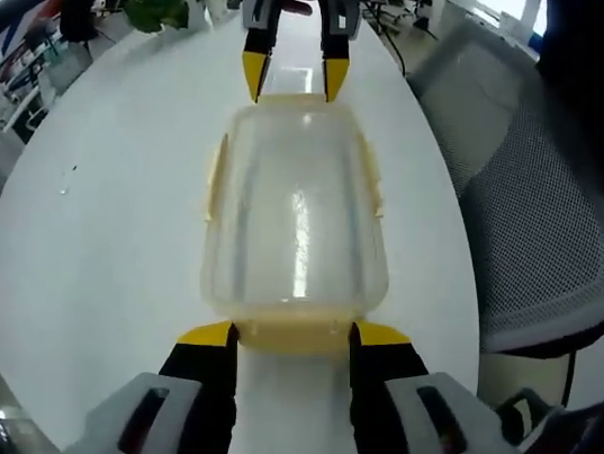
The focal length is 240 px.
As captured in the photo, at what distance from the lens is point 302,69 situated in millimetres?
348

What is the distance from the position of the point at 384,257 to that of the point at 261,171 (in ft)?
0.43

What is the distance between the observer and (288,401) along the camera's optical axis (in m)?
0.16

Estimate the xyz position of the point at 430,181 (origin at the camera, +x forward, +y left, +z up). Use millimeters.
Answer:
(242, -147, 50)

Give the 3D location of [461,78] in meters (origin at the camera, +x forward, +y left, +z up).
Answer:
(0.253, -0.249, 0.225)

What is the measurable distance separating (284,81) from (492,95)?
0.32 m

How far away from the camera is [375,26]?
7.051ft

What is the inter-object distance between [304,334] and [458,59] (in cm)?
42.3

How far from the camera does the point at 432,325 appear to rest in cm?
17.9

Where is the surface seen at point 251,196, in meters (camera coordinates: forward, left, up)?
(0.202, 0.044, 0.026)

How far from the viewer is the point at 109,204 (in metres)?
0.24

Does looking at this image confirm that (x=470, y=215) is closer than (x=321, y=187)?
No

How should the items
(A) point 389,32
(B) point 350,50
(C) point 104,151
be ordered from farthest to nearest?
(A) point 389,32 → (B) point 350,50 → (C) point 104,151

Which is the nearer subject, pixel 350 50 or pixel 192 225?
pixel 192 225

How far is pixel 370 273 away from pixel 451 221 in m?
0.12

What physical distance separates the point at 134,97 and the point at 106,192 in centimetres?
25.5

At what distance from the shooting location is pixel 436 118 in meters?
0.31

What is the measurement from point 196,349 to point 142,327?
161 millimetres

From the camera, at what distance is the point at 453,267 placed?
7.85 inches

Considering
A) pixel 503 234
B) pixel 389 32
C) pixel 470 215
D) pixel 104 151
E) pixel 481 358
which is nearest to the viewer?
pixel 481 358

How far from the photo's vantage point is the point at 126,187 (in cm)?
25.1

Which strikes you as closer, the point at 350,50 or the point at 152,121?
the point at 152,121

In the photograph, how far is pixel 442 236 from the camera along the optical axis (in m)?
0.21
